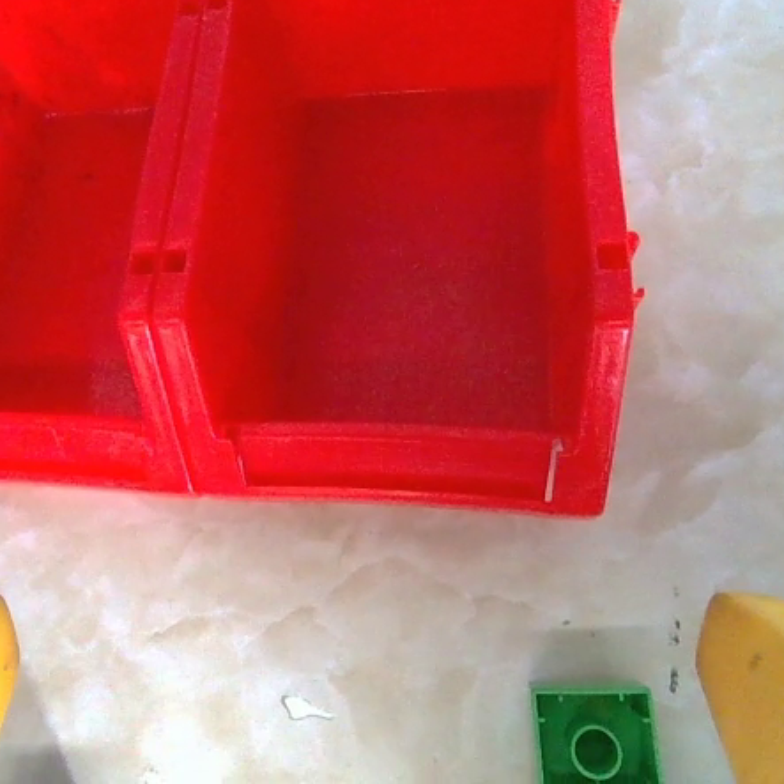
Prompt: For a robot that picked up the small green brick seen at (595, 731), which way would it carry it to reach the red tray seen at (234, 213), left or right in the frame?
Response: left

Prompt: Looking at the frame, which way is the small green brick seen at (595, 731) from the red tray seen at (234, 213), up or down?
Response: down

